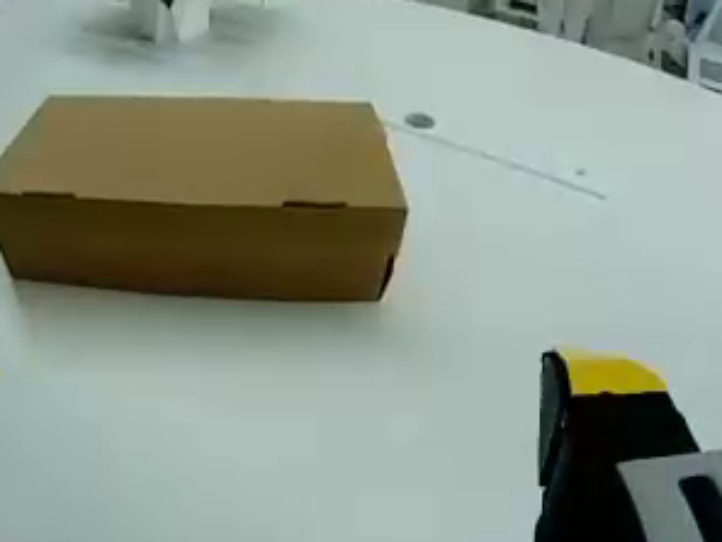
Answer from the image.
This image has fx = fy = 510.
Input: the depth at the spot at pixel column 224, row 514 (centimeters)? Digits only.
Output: 25.8
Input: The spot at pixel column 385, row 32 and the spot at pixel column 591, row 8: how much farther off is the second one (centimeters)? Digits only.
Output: 155.2
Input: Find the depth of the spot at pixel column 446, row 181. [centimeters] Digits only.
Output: 52.2
